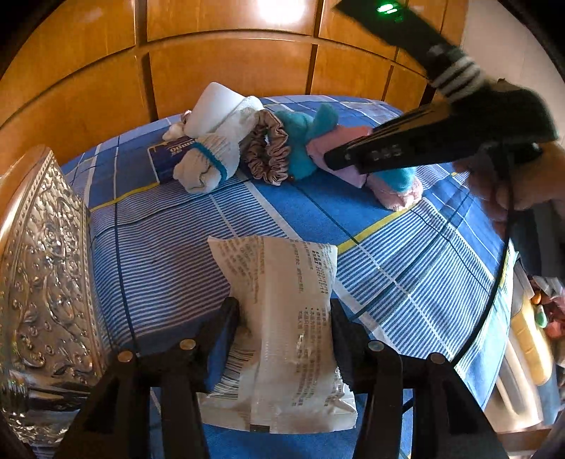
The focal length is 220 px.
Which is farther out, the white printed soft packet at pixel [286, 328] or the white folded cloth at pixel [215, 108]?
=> white folded cloth
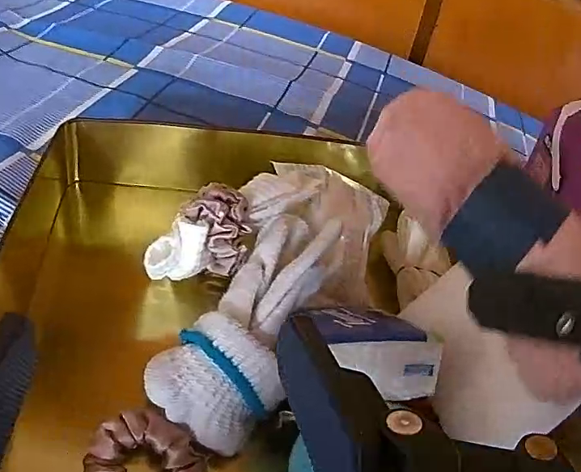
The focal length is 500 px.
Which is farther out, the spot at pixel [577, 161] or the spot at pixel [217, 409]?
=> spot at pixel [577, 161]
